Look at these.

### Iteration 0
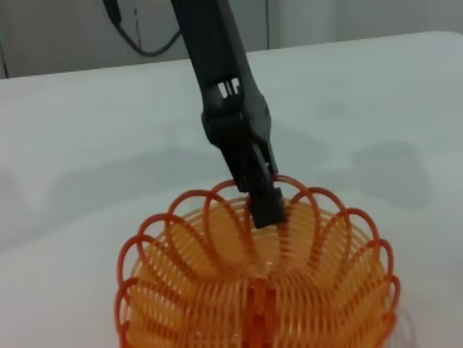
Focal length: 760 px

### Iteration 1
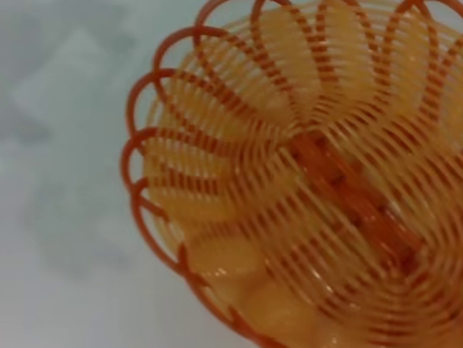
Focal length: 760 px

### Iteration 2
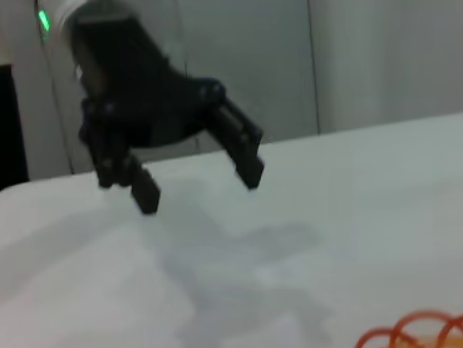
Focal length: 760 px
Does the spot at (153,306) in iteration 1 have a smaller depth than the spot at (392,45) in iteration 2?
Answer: yes
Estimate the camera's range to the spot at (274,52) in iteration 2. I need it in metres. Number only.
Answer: 1.996
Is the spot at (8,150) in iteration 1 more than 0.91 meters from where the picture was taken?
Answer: no
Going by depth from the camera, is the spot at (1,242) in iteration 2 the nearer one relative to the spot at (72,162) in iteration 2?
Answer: yes
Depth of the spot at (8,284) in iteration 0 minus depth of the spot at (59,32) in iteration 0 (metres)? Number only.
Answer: -1.472
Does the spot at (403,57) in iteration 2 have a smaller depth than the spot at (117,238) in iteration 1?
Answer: no
